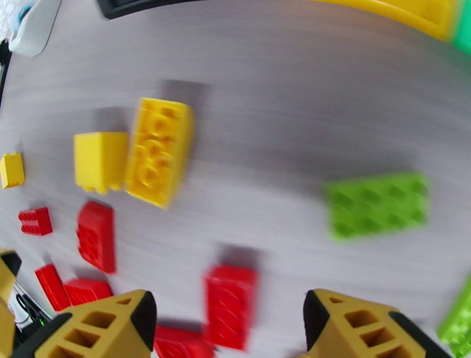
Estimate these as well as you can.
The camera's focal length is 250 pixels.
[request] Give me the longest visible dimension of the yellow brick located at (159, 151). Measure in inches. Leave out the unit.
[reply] 2.5
